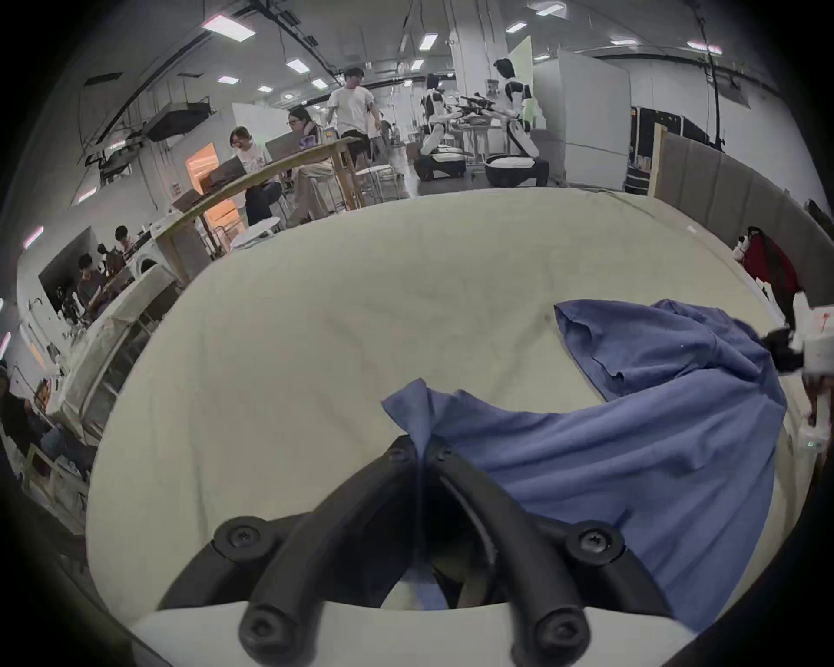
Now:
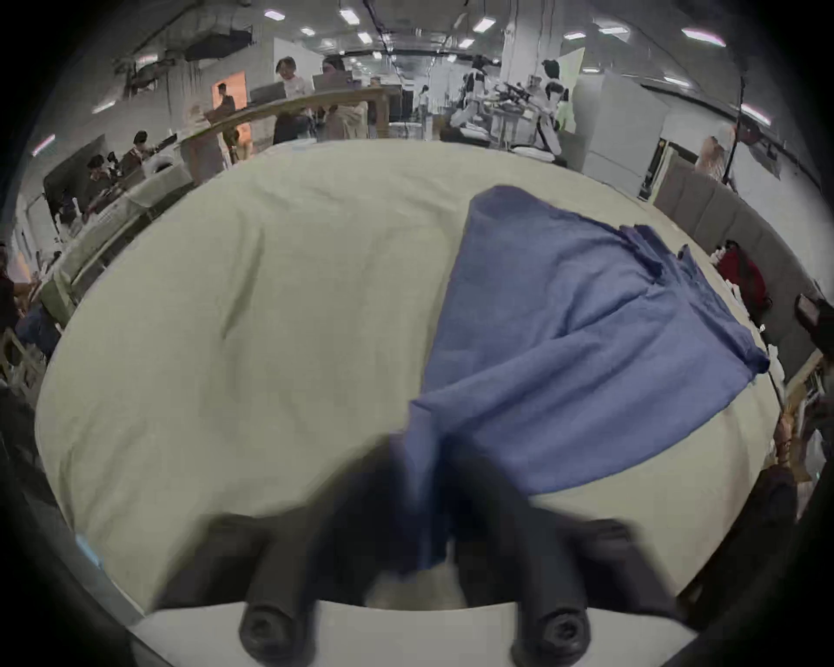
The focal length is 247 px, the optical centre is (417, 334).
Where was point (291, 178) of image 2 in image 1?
[224, 342]
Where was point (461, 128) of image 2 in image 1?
[434, 154]
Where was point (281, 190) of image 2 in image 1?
[212, 377]
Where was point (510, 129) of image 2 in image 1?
[482, 142]
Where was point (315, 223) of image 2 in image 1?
[236, 482]
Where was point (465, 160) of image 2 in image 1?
[424, 242]
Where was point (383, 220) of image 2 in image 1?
[297, 483]
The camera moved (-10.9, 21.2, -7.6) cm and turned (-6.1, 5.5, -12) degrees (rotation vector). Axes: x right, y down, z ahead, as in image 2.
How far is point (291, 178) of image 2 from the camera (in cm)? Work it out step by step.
Match in image 1: (224, 342)
Lens distortion: too large to triangulate
Estimated depth: about 38.1 cm
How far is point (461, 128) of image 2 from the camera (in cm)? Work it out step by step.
Match in image 1: (434, 154)
Lens distortion: too large to triangulate
Estimated depth: about 260.1 cm
